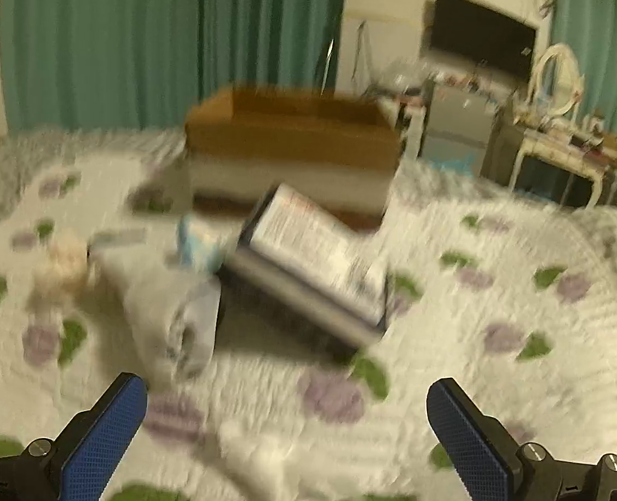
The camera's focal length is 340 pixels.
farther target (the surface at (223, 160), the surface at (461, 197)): The surface at (461, 197).
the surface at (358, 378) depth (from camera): 22 cm.
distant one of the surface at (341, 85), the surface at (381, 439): The surface at (341, 85).
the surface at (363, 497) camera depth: 15 cm.
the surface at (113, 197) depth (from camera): 37 cm.
